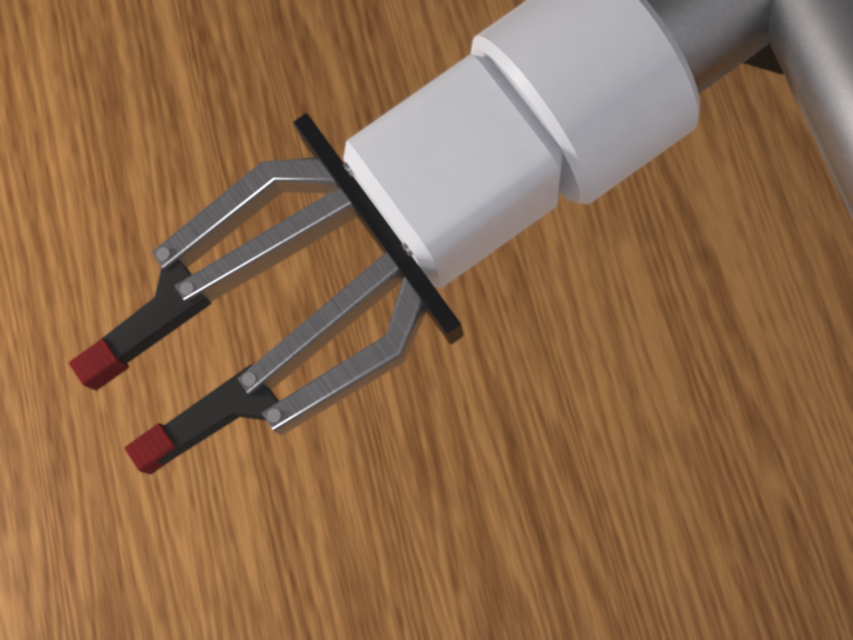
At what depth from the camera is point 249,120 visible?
751mm

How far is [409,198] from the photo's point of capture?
0.436 m

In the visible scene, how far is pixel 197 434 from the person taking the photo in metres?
0.449

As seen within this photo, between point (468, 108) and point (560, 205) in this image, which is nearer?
point (468, 108)

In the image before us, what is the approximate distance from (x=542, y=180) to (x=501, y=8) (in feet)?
1.180

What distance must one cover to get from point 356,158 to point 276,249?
0.043 meters

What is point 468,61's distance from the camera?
0.445 metres

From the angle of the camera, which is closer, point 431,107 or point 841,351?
point 431,107

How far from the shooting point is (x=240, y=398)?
1.476 feet

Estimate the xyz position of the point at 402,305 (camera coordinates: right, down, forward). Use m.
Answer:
(-0.008, -0.005, 0.450)

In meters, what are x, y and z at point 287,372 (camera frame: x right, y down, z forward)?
(-0.047, 0.018, 0.459)

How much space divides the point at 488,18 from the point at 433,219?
1.203ft

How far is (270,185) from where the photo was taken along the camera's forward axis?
46.3 centimetres

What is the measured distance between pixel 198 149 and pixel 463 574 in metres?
0.275

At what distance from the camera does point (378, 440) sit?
2.270 ft

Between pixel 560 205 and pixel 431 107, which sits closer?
pixel 431 107

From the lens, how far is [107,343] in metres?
0.457

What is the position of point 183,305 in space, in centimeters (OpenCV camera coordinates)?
(-8.3, -0.5, 45.8)

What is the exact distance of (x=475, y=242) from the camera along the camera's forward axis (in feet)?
1.486

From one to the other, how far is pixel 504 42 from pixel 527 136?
0.107 ft

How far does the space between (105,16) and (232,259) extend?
0.371m
